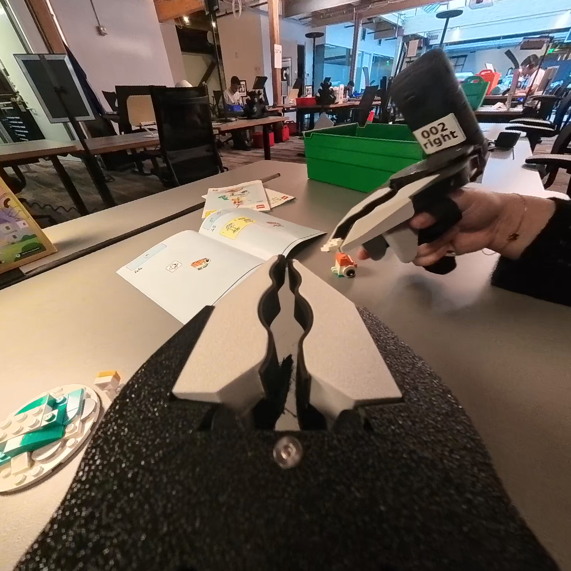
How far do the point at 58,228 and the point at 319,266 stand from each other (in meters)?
0.474

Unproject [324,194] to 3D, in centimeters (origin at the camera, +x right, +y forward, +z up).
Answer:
(8.5, 51.8, 19.8)

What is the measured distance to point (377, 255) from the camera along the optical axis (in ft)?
0.820

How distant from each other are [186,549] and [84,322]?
0.911 ft

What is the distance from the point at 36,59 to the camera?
4.310 ft

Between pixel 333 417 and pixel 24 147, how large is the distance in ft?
8.569

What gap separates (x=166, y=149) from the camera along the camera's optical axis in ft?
5.913

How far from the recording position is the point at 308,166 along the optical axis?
0.593 metres

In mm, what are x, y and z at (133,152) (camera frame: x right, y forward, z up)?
(-1268, 1992, 1107)

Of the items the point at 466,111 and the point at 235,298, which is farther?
the point at 466,111

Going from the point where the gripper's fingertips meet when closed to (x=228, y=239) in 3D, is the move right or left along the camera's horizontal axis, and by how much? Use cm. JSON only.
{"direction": "left", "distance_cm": 8.4}

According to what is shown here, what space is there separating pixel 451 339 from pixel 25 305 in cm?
43.9

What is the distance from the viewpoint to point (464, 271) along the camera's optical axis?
284 mm

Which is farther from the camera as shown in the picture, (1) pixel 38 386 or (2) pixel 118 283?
(2) pixel 118 283

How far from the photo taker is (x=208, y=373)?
0.230 feet

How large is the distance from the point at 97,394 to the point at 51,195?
4425mm

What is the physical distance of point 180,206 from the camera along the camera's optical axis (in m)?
0.495

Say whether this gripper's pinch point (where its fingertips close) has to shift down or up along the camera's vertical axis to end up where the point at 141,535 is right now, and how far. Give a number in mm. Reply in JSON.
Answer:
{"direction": "down", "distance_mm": 56}

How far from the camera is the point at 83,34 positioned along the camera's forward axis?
15.064 feet

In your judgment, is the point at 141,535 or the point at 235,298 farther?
the point at 235,298

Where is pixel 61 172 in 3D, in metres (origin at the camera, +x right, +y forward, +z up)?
(-1.773, 1.898, 0.899)

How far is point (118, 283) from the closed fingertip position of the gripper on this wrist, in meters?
0.247

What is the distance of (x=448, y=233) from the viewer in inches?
8.88

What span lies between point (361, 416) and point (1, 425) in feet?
0.728

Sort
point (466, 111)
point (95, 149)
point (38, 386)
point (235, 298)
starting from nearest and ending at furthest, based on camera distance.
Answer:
point (235, 298)
point (38, 386)
point (466, 111)
point (95, 149)

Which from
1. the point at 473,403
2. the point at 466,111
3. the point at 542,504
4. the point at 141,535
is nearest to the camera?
the point at 141,535

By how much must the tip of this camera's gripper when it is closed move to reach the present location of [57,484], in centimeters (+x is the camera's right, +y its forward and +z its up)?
(-13.3, -1.2, -13.1)
